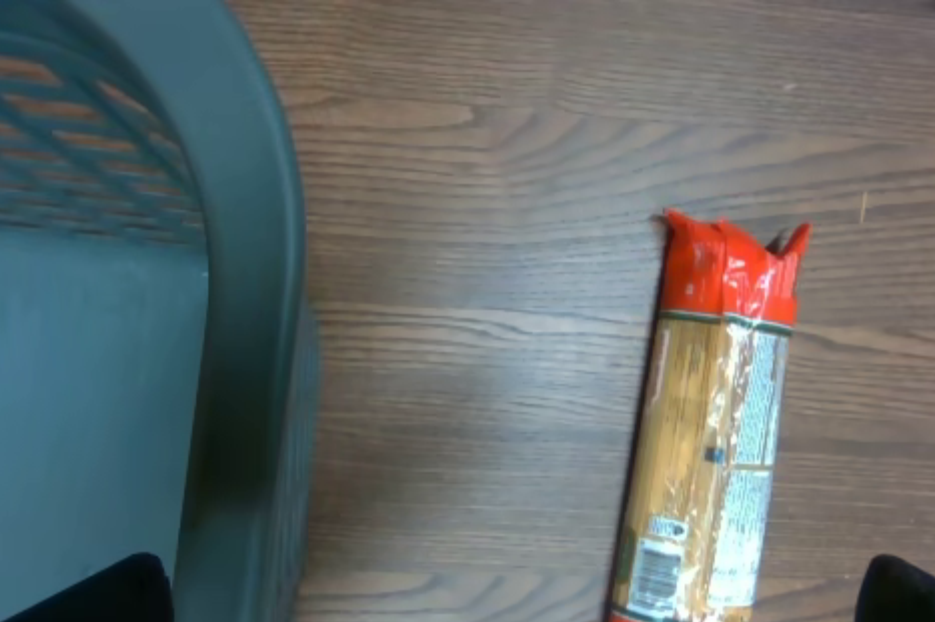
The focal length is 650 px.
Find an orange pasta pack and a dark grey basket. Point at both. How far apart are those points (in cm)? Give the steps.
Orange pasta pack: at (711, 481), depth ≈ 37.1 cm
Dark grey basket: at (81, 319), depth ≈ 35.9 cm
Gap across the image ≈ 36.6 cm
Depth gap = 37.1 − 35.9 = 1.2 cm
Distance = √(gap across the image² + depth gap²) = √(36.6² + 1.2²) = 36.6 cm
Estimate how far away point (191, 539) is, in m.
0.13
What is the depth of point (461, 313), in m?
0.40
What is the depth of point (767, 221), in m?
0.41
